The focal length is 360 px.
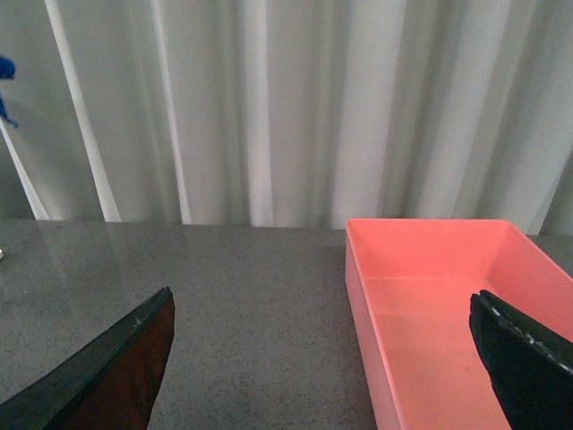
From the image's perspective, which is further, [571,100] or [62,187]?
[62,187]

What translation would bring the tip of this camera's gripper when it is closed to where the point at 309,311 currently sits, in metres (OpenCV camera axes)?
(0.025, 0.108, 0.404)

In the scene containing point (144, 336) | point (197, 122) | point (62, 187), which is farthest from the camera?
point (62, 187)

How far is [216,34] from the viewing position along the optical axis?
572 millimetres

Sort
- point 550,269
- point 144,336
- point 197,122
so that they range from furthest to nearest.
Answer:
point 197,122, point 550,269, point 144,336

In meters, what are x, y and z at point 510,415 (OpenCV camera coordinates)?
(0.053, 0.046, 0.084)

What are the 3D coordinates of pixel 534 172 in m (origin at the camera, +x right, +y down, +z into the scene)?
(0.437, -0.083, 0.623)

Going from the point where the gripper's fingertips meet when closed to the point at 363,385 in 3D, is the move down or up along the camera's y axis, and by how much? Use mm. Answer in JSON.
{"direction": "down", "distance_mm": 165}

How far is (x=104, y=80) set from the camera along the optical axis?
59.2 centimetres

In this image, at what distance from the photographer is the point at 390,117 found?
59.3cm

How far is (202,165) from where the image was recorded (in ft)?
2.191

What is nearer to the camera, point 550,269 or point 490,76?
point 550,269

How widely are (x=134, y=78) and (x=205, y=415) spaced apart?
21.63 inches

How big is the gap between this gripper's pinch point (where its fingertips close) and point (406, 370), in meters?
0.378

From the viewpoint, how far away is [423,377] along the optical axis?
1.339 ft

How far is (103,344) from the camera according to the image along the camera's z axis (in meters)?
0.075

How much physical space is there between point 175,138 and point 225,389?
42.2 centimetres

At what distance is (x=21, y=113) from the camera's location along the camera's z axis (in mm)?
623

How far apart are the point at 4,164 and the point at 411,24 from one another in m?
0.775

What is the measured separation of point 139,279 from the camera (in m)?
0.567

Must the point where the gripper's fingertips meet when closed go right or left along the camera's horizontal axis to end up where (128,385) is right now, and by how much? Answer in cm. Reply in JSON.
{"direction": "left", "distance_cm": 4.3}

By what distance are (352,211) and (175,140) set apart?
1.162 feet

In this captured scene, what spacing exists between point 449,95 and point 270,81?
0.957 feet

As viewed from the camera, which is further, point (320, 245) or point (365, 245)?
point (320, 245)

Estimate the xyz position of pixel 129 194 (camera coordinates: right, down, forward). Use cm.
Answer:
(-31.3, -4.9, 70.9)

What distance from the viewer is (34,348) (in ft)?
1.474

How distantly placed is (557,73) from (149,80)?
2.195 ft
